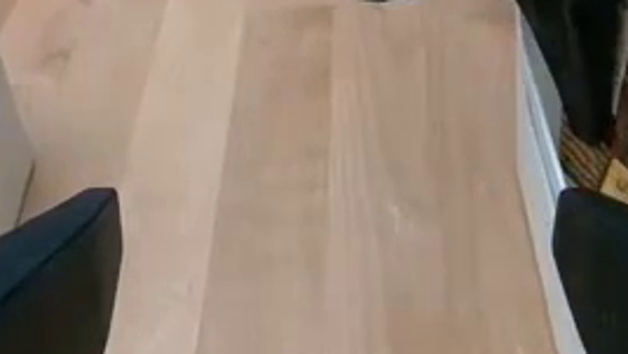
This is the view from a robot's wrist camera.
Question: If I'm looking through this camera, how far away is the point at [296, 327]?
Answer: around 29.1 centimeters

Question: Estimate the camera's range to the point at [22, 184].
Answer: around 33.8 centimeters

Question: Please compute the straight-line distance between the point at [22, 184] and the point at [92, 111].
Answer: around 5.4 centimeters

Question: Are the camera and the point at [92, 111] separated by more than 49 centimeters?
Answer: no

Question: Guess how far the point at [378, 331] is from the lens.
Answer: around 28.8 centimeters

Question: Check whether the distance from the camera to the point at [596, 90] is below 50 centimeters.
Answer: yes

